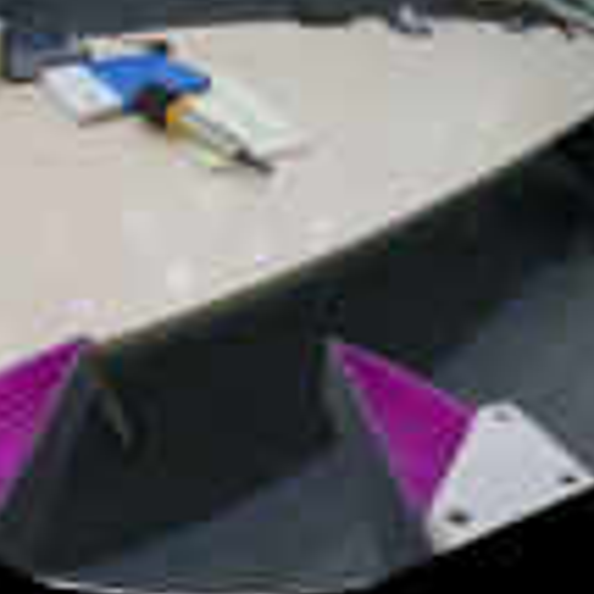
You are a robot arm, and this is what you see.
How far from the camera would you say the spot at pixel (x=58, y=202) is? Maybe 605 millimeters.
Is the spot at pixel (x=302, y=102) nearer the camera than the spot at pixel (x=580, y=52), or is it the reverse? the spot at pixel (x=302, y=102)
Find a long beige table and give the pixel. (x=147, y=213)
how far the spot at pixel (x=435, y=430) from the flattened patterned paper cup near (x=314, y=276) I'd need a view that shows the flattened patterned paper cup, and this one doesn't.
